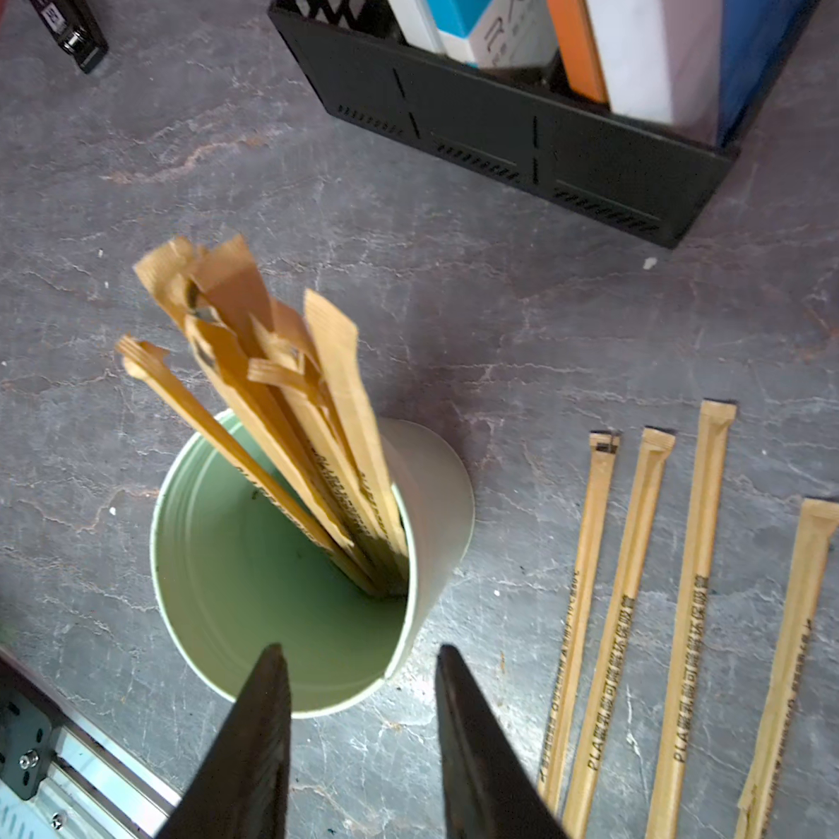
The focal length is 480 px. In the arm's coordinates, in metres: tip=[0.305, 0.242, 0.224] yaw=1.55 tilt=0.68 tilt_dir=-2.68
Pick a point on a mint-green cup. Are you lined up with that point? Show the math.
Mint-green cup: at (248, 587)
Going straight down, the gripper lands at: (490, 541)
Gap right in the picture ~ -0.098 m
Gap up in the picture ~ -0.012 m
Picture right, in the arm's axes = (cos(yaw), sin(yaw)) = (cos(1.55), sin(1.55)) = (0.021, 1.000)
Picture up, in the arm's axes = (-sin(yaw), cos(yaw)) = (-1.000, 0.021)
Move = gap right * picture right + gap up * picture up = -0.098 * (0.021, 1.000) + (-0.012) * (-1.000, 0.021) = (0.010, -0.098) m
Target = tip + move = (0.305, 0.242) + (0.010, -0.098) = (0.315, 0.144) m
Distance to move = sqrt(0.010**2 + (-0.098)**2) = 0.099 m
Lined up (within 0.02 m)? 0.099 >= 0.02, so no
